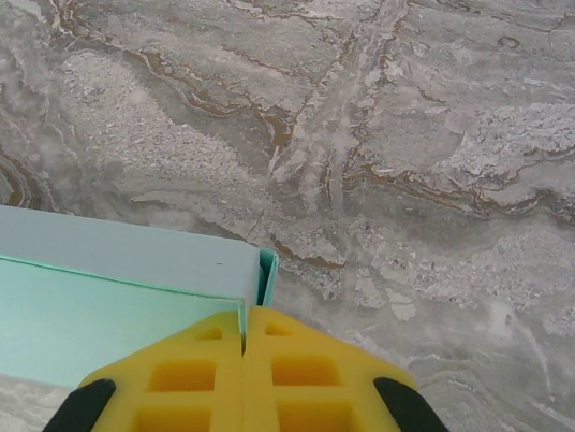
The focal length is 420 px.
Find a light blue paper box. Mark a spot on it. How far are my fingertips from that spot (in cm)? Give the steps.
Where the fingertips would meet: at (243, 333), depth: about 9.3 cm
Light blue paper box: at (18, 292), depth: about 9.5 cm
Ahead = object depth - fingertip depth = 9.5 - 9.3 = 0.2 cm
Right of the fingertips: about -5.1 cm
Down from the fingertips: about -0.8 cm
Straight-line distance = sqrt(ahead^2 + right^2 + down^2) = sqrt(0.2^2 + (-5.1)^2 + (-0.8)^2) = 5.2 cm
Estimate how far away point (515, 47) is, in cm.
28.7
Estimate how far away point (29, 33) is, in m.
0.305
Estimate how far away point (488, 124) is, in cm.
25.6
